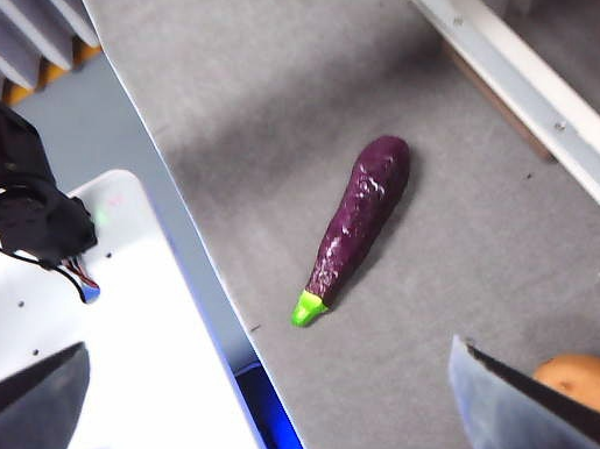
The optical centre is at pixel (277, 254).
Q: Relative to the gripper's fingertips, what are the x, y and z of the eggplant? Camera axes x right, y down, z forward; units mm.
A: (79, -88, 269)
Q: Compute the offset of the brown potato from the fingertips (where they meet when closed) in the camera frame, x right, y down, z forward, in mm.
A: (187, 49, 178)
